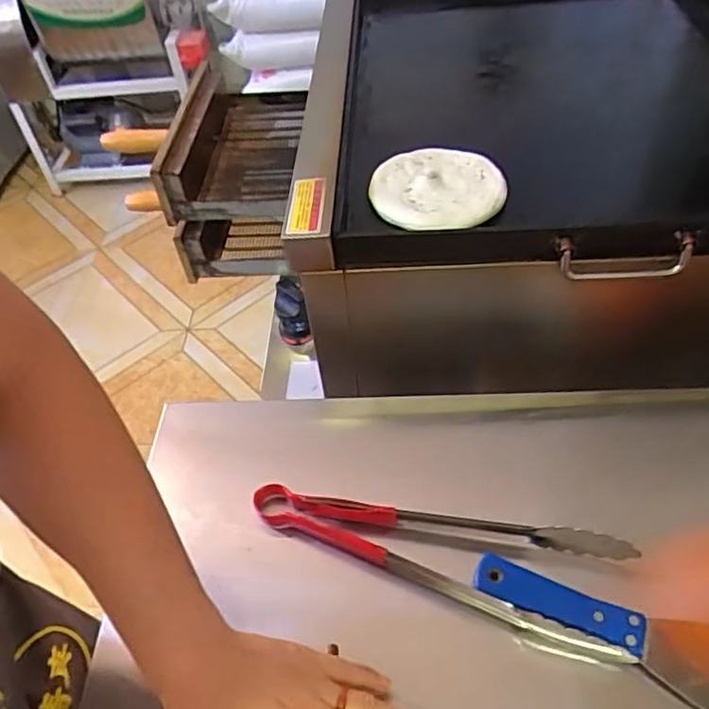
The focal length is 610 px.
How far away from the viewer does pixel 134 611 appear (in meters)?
0.350

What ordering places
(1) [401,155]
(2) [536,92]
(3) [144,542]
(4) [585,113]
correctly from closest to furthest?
(3) [144,542]
(1) [401,155]
(2) [536,92]
(4) [585,113]

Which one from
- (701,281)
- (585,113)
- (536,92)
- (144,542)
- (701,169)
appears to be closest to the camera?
(144,542)

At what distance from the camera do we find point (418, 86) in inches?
32.13

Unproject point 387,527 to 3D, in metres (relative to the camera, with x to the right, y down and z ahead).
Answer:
(0.026, 0.140, 0.497)

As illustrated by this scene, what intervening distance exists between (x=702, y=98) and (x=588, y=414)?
0.660 m

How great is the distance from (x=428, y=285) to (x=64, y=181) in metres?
2.038

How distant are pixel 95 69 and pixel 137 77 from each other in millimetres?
153

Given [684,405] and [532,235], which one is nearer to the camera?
[532,235]

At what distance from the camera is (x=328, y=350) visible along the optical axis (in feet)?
2.026

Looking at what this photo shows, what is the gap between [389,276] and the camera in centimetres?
55.3

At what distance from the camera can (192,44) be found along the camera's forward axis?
1795 mm

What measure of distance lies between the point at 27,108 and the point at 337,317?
192.4 cm

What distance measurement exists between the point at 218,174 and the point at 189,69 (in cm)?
125.1

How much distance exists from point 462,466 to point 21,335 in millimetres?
472

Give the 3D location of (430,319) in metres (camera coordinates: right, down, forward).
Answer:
(0.072, -0.034, 0.579)

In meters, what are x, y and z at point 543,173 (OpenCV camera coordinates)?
(0.316, -0.304, 1.028)

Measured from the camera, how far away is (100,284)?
1.729 metres

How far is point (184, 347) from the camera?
1.642 metres

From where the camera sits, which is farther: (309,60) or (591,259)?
(309,60)

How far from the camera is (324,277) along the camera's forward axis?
55.8 centimetres

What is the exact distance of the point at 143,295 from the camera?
173.8cm
